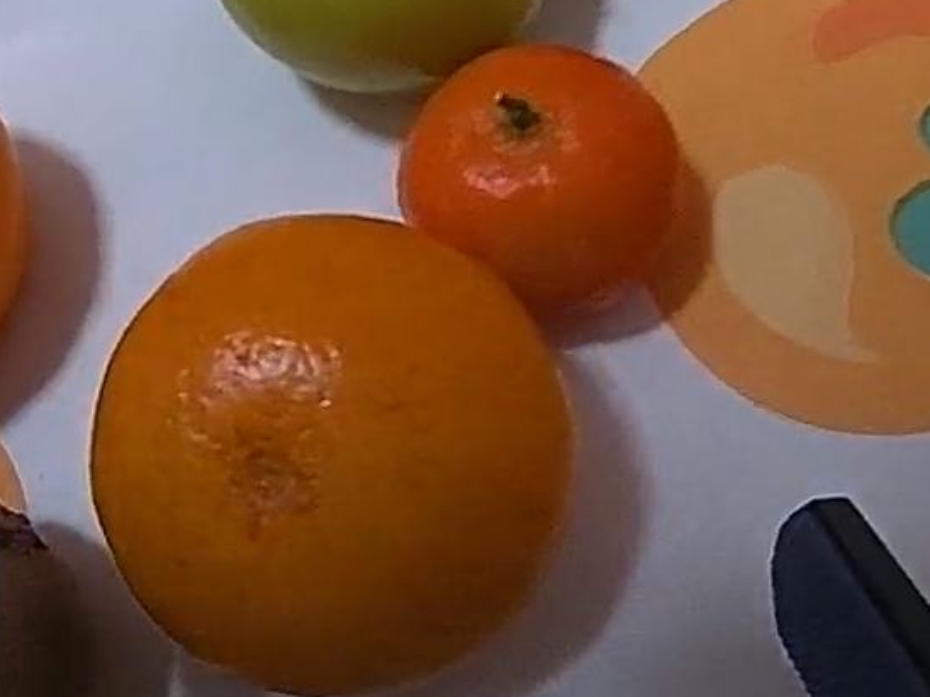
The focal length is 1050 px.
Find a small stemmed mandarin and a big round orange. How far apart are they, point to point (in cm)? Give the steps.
Small stemmed mandarin: pixel (540, 172), depth ≈ 12.9 cm
Big round orange: pixel (333, 451), depth ≈ 10.4 cm
Offset in the image plane ≈ 3.9 cm
Depth offset = 12.9 − 10.4 = 2.5 cm
Total distance = √(offset in the image plane² + depth offset²) = √(3.9² + 2.5²) = 4.6 cm
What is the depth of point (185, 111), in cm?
18.5
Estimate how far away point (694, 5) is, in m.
0.167
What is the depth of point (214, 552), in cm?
10.6
